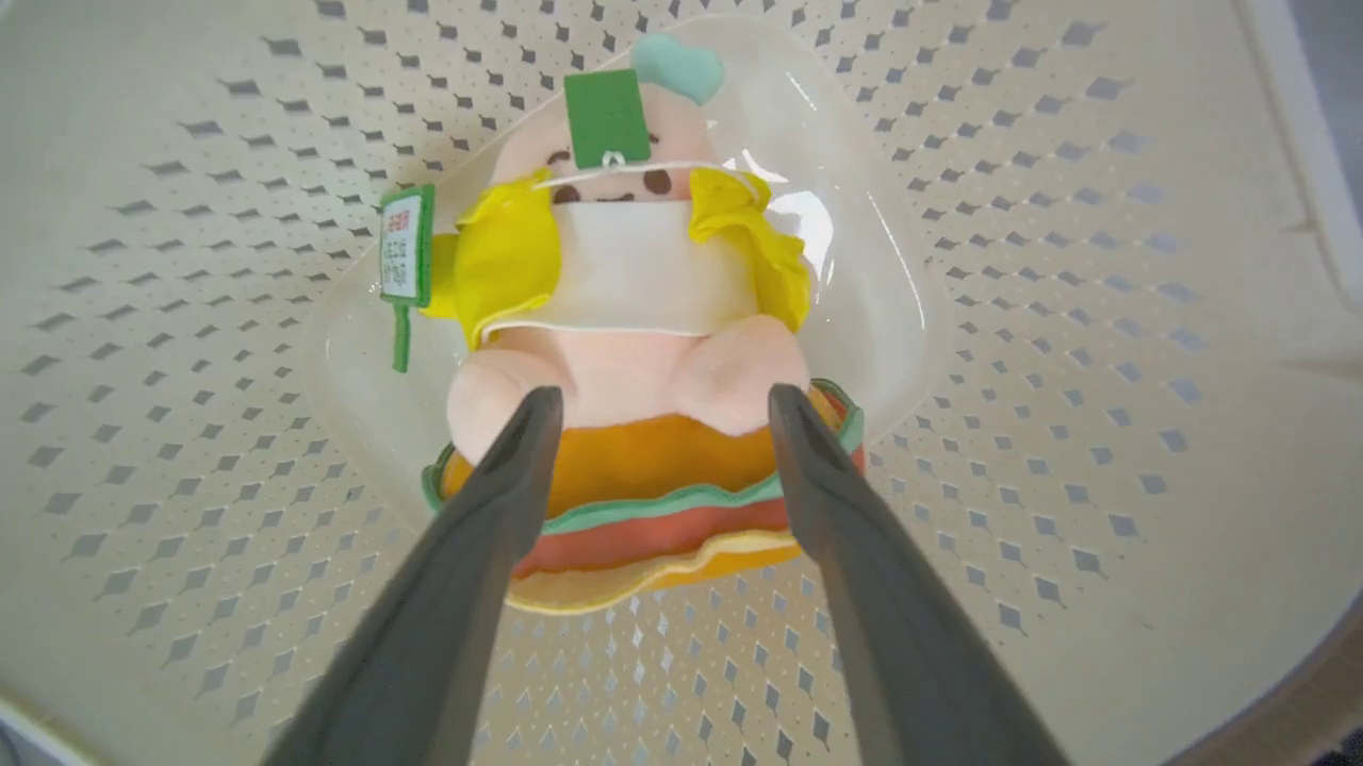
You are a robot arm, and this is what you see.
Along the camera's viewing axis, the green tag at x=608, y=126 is 15.4 cm out.
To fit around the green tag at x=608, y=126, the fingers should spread 2.2 cm.
